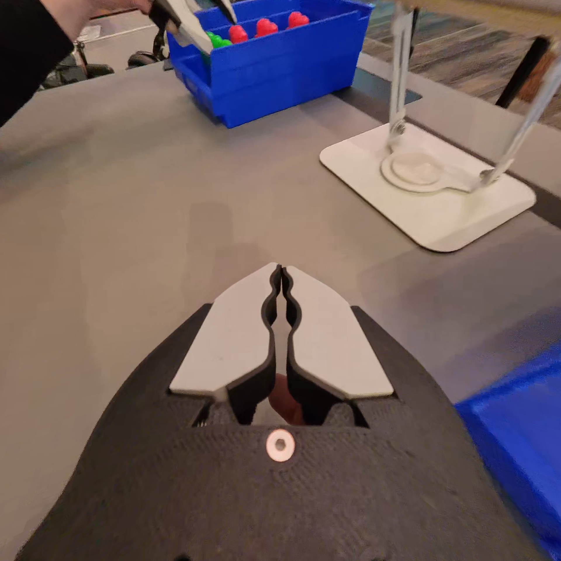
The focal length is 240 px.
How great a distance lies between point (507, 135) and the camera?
343 mm

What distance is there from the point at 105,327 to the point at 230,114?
0.360 metres

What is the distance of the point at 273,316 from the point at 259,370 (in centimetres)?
4.0

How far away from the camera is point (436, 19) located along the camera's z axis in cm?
302.7

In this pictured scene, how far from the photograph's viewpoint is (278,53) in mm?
345

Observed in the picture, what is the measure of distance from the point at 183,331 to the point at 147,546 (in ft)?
0.173

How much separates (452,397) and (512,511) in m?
0.062

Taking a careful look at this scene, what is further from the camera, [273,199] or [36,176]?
[36,176]

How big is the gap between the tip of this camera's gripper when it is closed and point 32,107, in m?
0.712

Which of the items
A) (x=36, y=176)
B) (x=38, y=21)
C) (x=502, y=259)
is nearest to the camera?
(x=502, y=259)

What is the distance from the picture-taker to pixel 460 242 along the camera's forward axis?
242mm

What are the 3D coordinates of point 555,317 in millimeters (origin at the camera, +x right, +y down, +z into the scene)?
(232, 31, 199)

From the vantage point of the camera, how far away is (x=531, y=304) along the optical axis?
0.206 m

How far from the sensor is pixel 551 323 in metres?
0.197

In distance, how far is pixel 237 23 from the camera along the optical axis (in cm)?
45.0

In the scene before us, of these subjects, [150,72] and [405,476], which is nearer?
[405,476]

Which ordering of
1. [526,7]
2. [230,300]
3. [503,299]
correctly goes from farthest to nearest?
1. [503,299]
2. [526,7]
3. [230,300]

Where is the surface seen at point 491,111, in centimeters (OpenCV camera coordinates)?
(34.1, -27.3, 38.0)

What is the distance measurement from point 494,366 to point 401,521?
0.203m

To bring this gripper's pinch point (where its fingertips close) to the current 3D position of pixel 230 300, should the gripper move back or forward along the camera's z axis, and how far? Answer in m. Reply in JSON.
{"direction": "back", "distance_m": 0.047}

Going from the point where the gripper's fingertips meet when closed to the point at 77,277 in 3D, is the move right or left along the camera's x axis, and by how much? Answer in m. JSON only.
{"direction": "left", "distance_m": 0.217}

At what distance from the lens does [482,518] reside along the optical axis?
0.043 m

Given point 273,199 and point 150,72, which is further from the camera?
point 150,72

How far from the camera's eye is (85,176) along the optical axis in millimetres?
348

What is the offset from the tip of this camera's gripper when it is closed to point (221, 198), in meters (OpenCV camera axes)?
(-0.077, -0.100, 0.162)

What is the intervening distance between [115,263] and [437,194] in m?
0.378

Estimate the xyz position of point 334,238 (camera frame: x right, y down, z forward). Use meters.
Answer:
(0.060, -0.047, 0.260)
